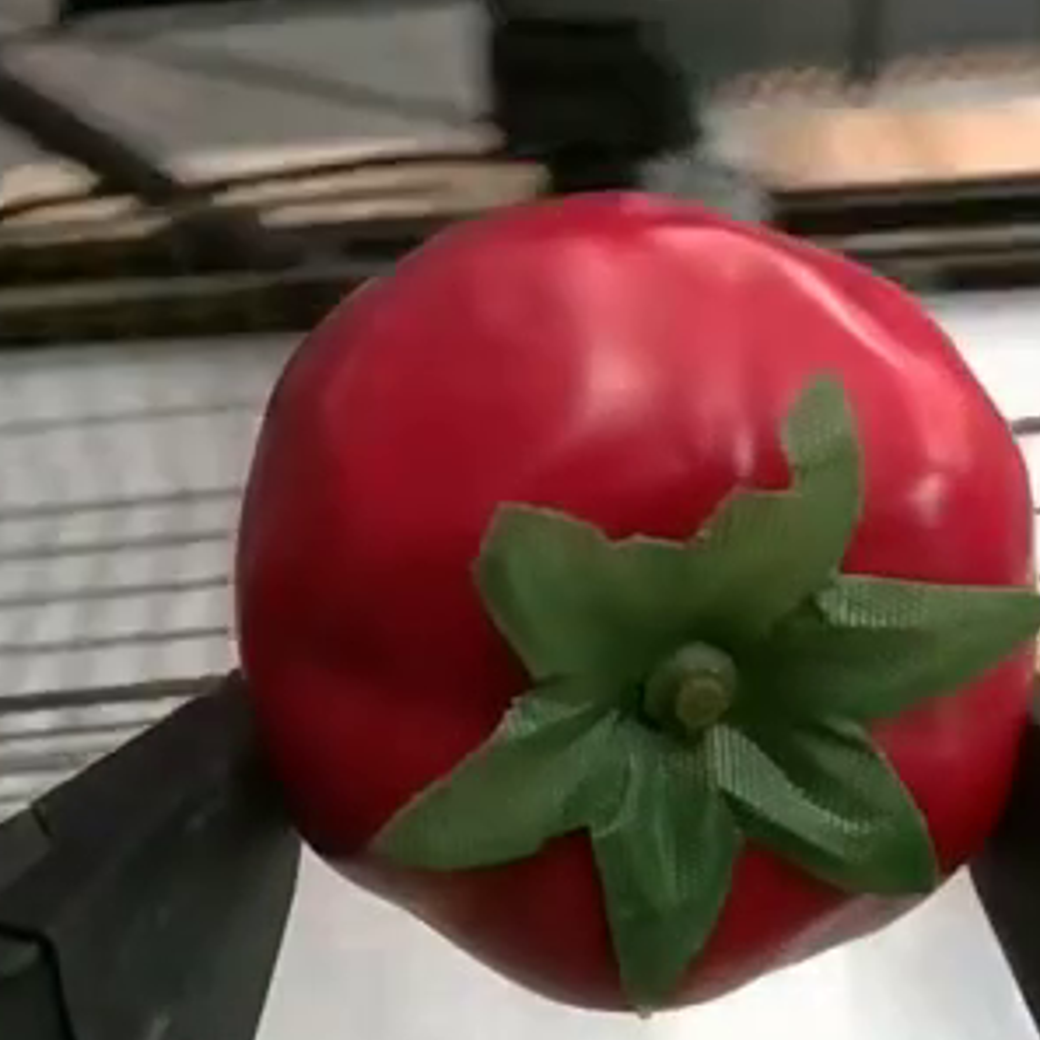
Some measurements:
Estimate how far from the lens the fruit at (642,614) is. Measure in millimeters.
79 millimetres
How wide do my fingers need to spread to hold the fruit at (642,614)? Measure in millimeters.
63 millimetres
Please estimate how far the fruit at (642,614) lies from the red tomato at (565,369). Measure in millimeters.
18 millimetres
